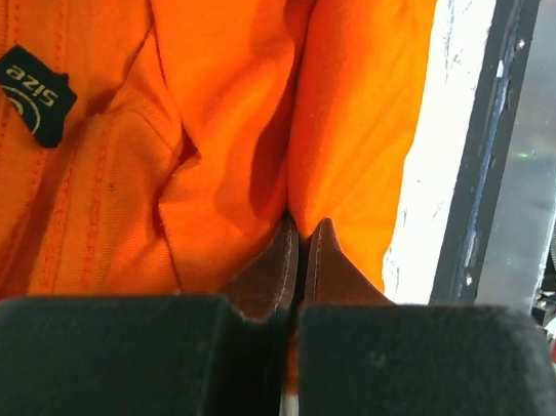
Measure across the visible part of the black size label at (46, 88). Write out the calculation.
Real size ≈ 1.4 cm
Edges: (16, 109), (67, 75)
Size in the image = √((67 − 16)² + (109 − 75)²) = 61 px
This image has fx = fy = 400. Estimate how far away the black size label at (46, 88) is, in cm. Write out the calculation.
Distance = focal length × real size / size in the image = 400 × 1.4 / 61 = 9.2 cm
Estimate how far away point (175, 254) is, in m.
0.120
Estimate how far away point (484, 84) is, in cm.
34.9
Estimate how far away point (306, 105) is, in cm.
13.1
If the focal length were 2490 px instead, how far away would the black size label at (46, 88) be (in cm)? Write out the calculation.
Distance = focal length × real size / size in the image = 2490 × 1.4 / 61 = 57.1 cm
